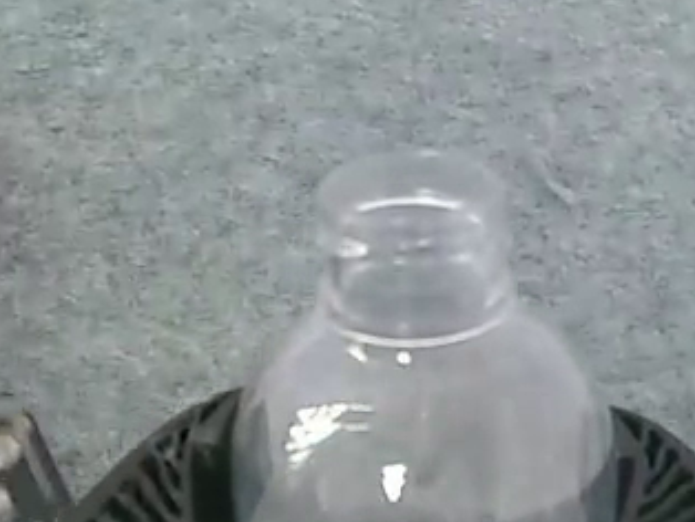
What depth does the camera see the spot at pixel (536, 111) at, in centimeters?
36.9cm.
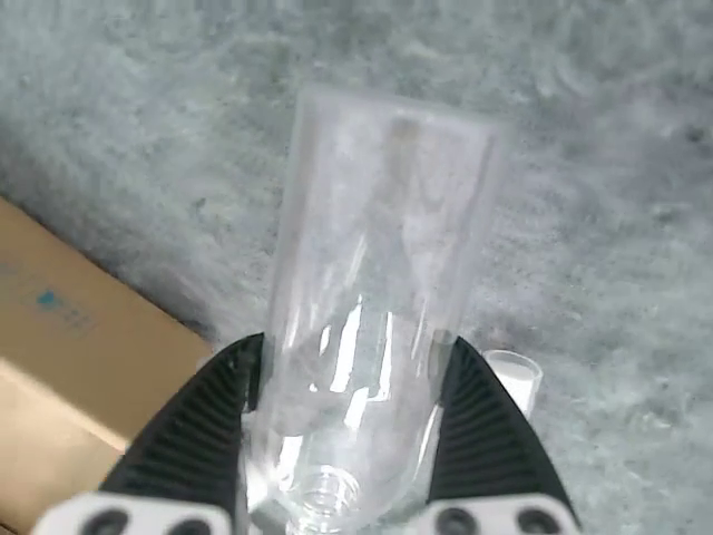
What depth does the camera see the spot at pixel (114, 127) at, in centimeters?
16.4cm.
